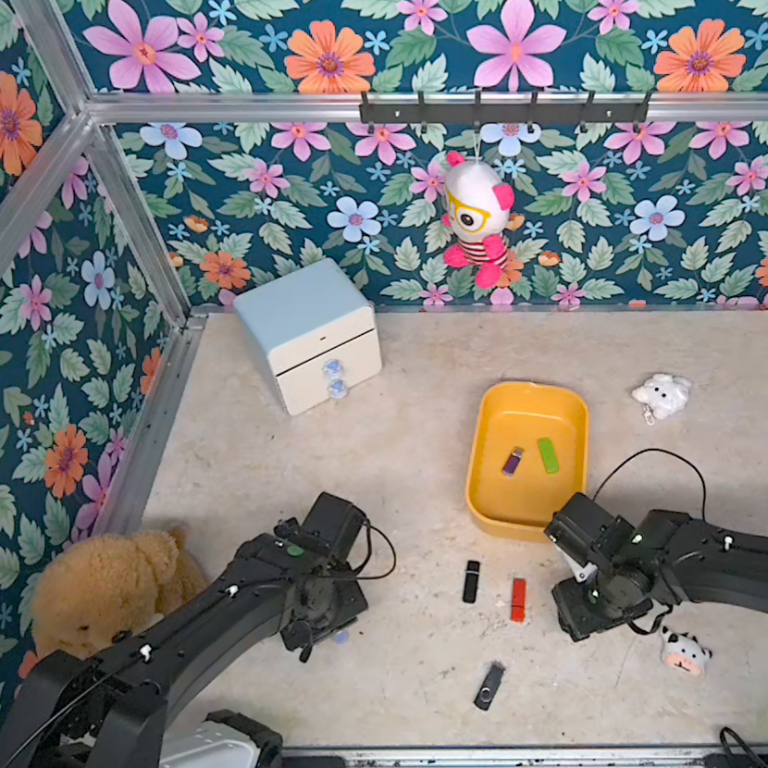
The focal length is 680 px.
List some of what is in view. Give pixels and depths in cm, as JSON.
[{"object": "black hook rail", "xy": [421, 112], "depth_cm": 93.6}, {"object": "black swivel usb flash drive", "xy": [485, 696], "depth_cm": 81.4}, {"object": "white plush sheep toy", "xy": [664, 397], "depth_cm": 106.5}, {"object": "small cow figurine", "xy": [686, 654], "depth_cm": 82.5}, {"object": "pink white doll toy", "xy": [479, 200], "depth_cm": 97.9}]
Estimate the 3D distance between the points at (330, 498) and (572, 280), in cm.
67.1
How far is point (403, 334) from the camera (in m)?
1.195
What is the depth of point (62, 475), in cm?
94.7
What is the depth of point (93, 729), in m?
0.460
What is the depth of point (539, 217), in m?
1.120
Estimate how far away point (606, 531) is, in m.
0.708
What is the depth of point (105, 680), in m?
0.451
